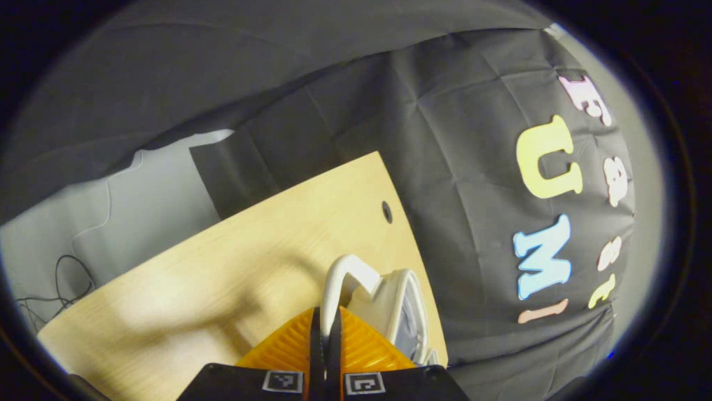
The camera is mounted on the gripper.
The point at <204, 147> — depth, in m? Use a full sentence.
The range from the camera to the point at <204, 147> is 0.948 meters.
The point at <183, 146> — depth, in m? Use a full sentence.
The range from the camera to the point at <183, 146> is 0.833 meters.
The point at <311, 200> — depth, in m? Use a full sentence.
The range from the camera to the point at <311, 200> is 0.340 meters.
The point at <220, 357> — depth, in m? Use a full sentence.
The range from the camera to the point at <220, 357> is 0.122 meters.
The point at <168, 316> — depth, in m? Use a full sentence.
The range from the camera to the point at <168, 316> is 0.106 meters.
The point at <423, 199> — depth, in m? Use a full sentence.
The range from the camera to the point at <423, 199> is 0.936 meters.
